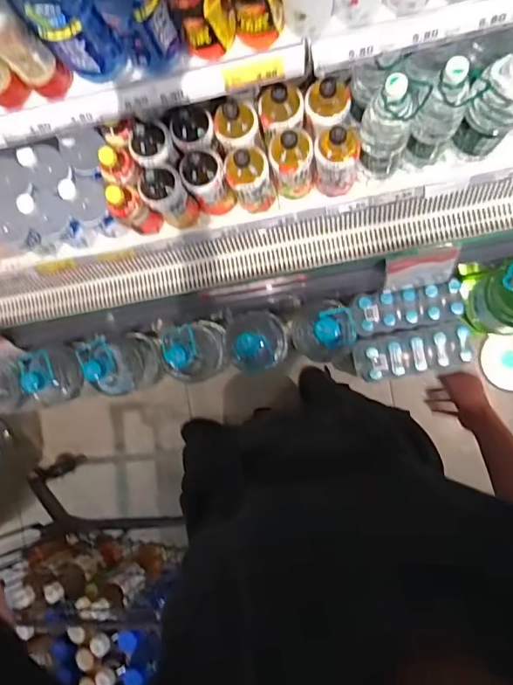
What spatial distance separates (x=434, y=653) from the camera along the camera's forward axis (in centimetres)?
48.4

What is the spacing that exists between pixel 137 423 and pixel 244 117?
1.009 m

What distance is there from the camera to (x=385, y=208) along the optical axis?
1108 millimetres

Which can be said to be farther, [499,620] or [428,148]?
[428,148]

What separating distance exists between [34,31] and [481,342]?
4.272 ft

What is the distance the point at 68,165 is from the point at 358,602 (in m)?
0.947

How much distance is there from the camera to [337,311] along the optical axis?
1257 mm

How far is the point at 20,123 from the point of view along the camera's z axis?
77.5 cm

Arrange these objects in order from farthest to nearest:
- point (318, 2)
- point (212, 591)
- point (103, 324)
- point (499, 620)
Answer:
point (103, 324) > point (318, 2) > point (212, 591) > point (499, 620)

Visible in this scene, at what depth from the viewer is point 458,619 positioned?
0.484m

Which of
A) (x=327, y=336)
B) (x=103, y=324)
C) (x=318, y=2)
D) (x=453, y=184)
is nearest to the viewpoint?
(x=318, y=2)

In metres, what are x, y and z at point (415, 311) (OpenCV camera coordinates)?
(0.414, -0.080, 1.288)

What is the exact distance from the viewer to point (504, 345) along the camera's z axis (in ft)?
4.580

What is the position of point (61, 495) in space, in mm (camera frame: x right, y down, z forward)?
(-616, 483, 1566)

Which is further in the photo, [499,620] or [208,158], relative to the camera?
[208,158]

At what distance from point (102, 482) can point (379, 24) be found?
4.845ft

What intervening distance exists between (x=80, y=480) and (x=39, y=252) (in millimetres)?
817

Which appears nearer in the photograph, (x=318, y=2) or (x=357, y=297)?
(x=318, y=2)

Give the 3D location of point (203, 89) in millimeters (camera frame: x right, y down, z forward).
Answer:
(-80, -381, 748)

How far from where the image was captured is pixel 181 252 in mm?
1186

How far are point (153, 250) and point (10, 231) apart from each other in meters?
0.303

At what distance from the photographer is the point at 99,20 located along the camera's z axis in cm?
63.5

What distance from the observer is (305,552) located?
539mm
